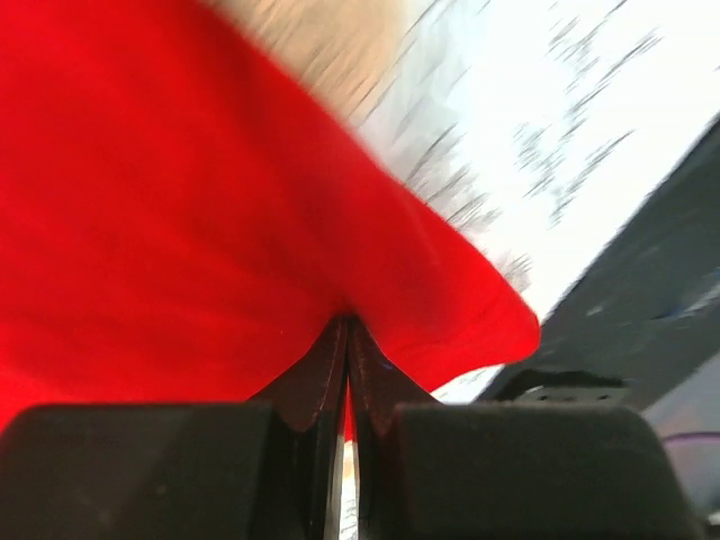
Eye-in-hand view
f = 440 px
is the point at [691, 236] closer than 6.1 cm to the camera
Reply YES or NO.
NO

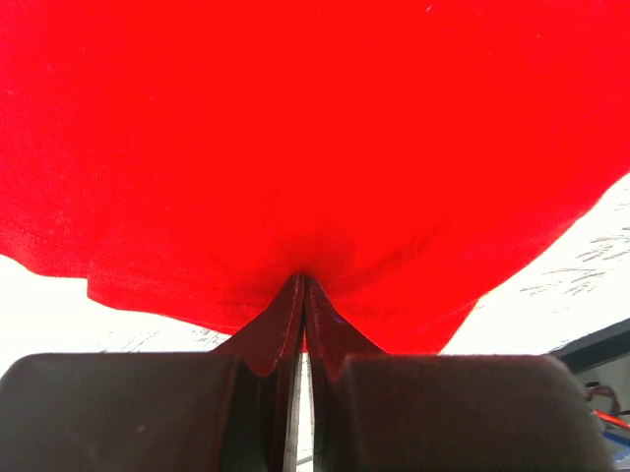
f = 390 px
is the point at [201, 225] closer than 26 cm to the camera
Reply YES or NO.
YES

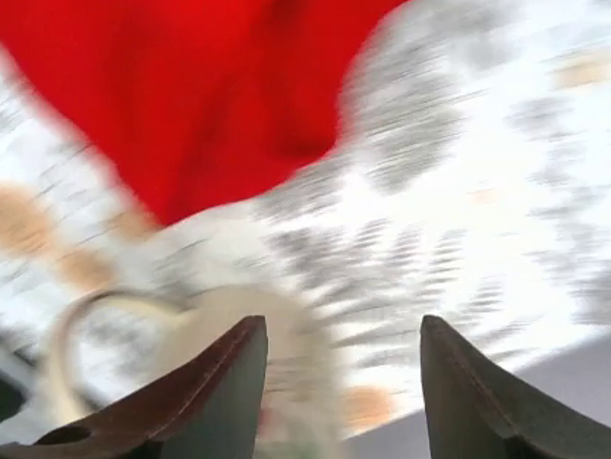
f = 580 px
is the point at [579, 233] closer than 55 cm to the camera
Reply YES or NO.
YES

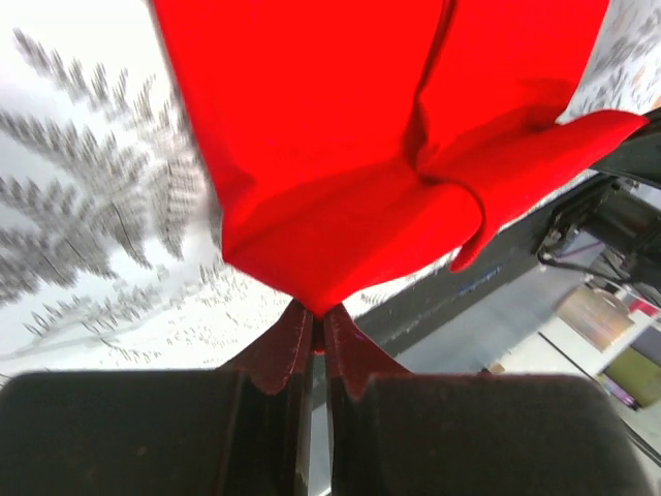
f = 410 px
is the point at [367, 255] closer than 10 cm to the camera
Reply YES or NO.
NO

